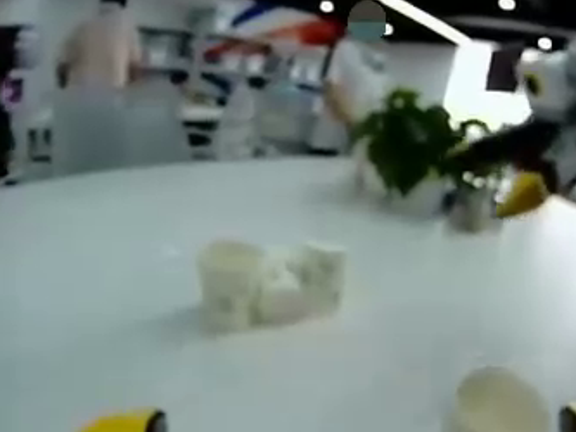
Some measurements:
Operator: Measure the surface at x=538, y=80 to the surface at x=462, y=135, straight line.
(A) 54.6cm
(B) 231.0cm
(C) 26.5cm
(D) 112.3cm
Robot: A
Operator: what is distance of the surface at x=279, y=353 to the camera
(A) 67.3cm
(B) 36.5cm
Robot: B
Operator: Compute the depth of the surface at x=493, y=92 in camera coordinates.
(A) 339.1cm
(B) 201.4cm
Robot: B
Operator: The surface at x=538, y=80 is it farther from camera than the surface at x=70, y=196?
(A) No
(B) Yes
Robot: A
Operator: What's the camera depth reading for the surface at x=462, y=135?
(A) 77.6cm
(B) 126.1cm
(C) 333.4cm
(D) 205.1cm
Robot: A
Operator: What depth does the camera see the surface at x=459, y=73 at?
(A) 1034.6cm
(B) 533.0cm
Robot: B
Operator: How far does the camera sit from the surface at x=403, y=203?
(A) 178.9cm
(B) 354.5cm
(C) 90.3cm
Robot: C
